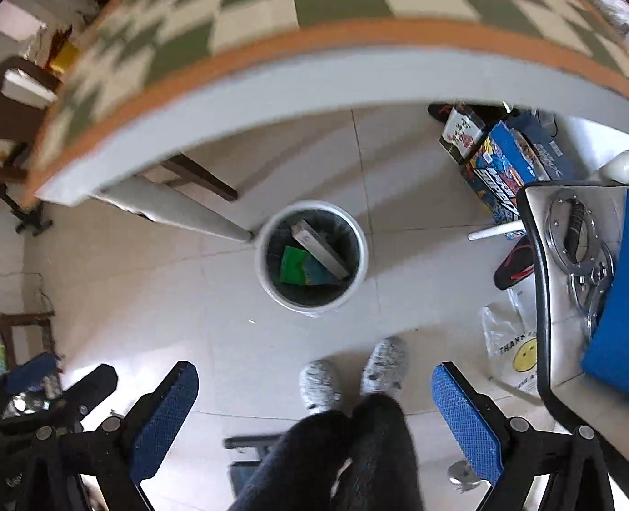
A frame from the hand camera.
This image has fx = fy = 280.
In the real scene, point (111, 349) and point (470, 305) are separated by 1.480 m, point to point.
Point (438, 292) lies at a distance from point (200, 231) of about 0.686 m.
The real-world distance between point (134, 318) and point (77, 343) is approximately 0.577 m.
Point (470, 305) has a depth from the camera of 0.761 m.
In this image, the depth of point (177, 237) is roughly 0.977 m.
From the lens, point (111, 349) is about 1.003 m away.
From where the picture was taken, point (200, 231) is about 0.627 m away.
